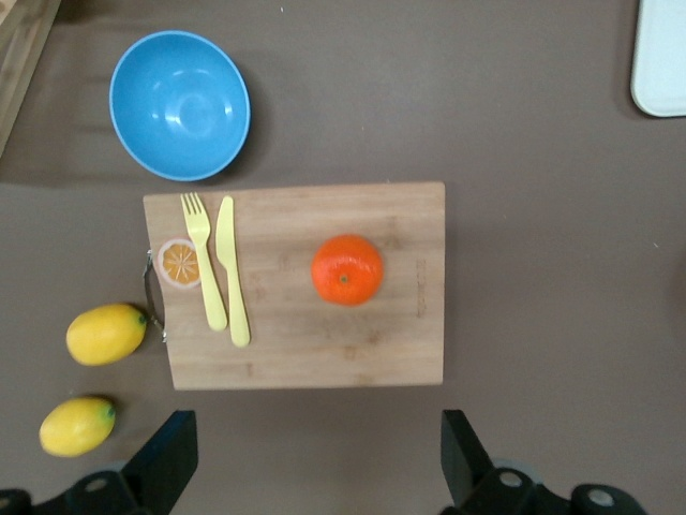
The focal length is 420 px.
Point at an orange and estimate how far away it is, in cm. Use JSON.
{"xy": [345, 269], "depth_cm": 41.0}
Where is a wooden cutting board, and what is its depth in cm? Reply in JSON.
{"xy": [306, 355], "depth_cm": 49.2}
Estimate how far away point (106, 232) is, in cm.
47.8
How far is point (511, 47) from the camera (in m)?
0.42
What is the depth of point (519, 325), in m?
0.49
